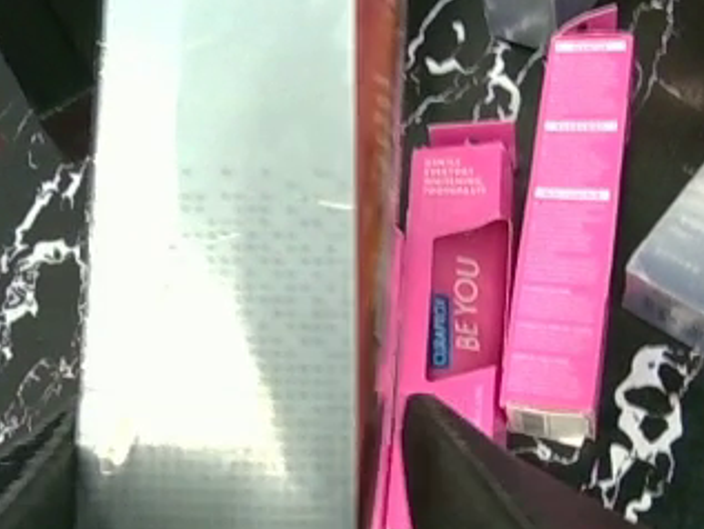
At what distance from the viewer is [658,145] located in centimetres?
37.8

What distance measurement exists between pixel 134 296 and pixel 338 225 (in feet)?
0.096

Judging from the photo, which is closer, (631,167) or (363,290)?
(363,290)

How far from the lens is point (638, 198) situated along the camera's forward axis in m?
0.371

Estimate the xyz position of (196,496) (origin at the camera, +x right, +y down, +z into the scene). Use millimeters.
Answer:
(-20, 30, 111)

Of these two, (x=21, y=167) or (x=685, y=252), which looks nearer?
(x=685, y=252)

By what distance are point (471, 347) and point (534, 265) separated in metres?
0.038

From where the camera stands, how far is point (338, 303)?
0.375 ft

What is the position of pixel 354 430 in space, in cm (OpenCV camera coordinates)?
(0.0, 2.2, 11.3)

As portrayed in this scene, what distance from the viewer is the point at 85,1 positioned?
0.179 metres

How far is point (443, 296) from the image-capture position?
0.345 meters

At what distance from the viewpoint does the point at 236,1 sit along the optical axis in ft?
0.410

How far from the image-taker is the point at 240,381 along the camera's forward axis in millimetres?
113

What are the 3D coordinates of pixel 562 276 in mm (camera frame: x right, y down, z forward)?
(76, 5, 325)

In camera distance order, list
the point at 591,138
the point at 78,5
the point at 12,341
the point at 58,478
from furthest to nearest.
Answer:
the point at 12,341 → the point at 591,138 → the point at 78,5 → the point at 58,478

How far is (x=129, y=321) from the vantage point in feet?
0.379

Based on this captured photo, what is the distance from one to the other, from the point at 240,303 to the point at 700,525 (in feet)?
0.835

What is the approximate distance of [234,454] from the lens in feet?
0.366

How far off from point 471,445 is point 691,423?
0.241 meters

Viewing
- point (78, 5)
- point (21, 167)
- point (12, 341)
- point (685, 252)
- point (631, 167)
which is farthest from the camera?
point (21, 167)

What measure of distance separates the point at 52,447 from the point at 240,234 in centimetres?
3.7

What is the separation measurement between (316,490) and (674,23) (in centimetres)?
35.2

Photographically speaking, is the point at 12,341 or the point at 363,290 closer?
the point at 363,290
